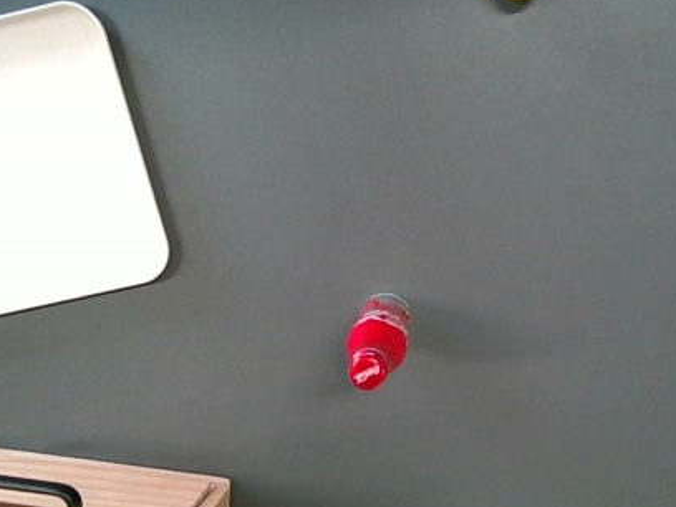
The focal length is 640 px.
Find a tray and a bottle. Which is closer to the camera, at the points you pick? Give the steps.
Tray: at (5, 171), depth ≈ 61.7 cm
Bottle: at (376, 343), depth ≈ 50.6 cm
Comparison: 50.6 < 61.7
Closer to the camera: bottle
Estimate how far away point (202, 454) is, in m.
0.677
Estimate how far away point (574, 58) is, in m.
0.598
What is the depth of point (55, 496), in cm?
55.5
